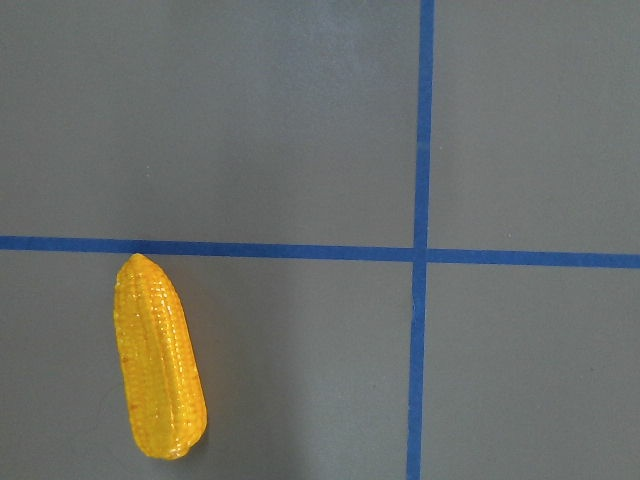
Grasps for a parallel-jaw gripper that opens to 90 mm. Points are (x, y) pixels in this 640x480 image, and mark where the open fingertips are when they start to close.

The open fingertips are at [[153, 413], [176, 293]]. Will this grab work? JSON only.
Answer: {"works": false, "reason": "too_narrow"}

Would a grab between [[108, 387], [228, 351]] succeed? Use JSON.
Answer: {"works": true}

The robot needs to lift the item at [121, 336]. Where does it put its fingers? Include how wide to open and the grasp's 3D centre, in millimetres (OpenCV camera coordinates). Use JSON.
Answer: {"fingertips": [[106, 371], [223, 335]], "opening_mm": 86, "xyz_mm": [-110, 81, 325]}

